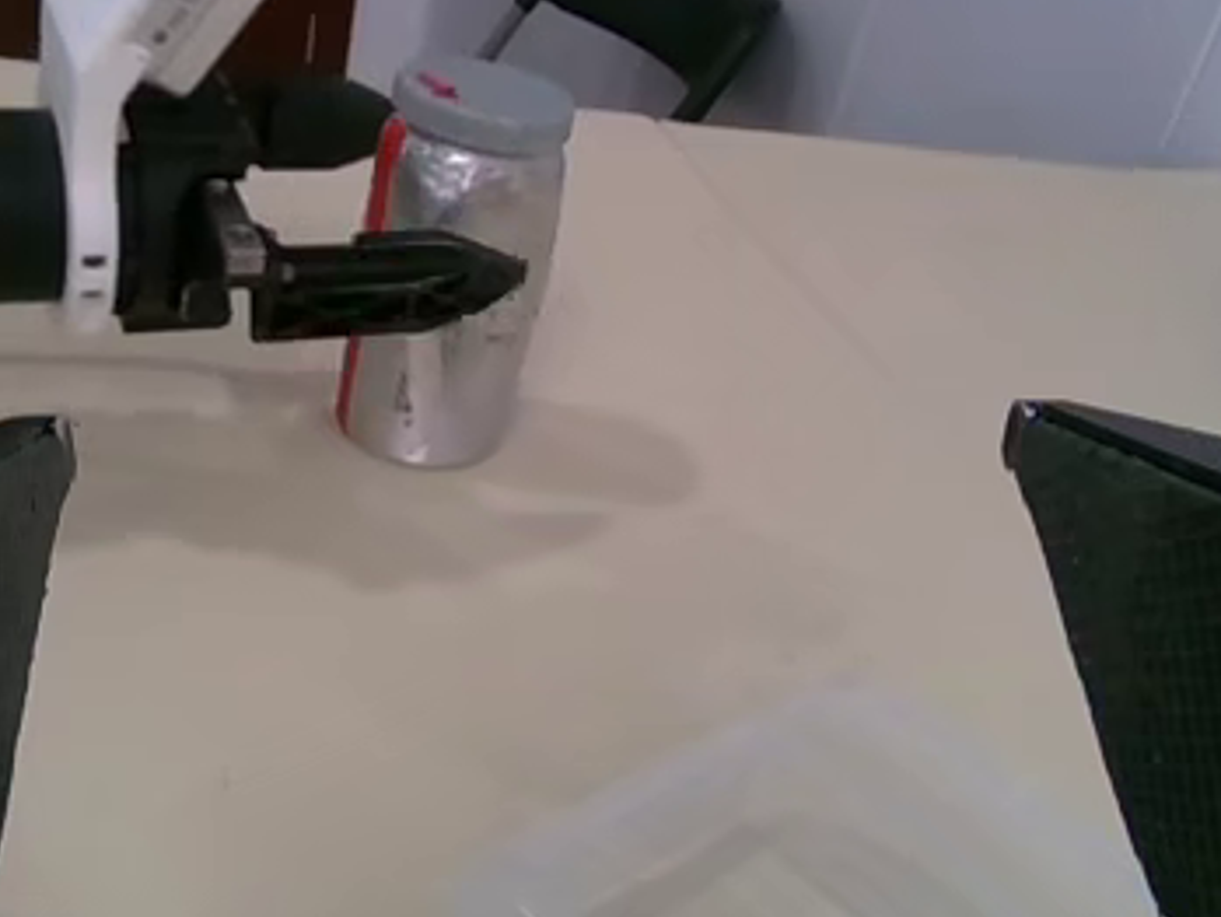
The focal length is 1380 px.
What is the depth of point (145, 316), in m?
0.345
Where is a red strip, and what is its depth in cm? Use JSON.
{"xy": [397, 127], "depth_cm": 37.7}
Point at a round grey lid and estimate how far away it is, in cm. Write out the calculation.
Location: (474, 106)
Edges: (396, 89), (571, 124)
Apparent size = √((571 - 396)² + (124 - 89)²) = 178 px
Real size ≈ 4.9 cm
Depth = focal length × real size / apparent size = 1380 × 4.9 / 178 = 38.0 cm
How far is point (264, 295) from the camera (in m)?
0.334
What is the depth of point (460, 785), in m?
0.292
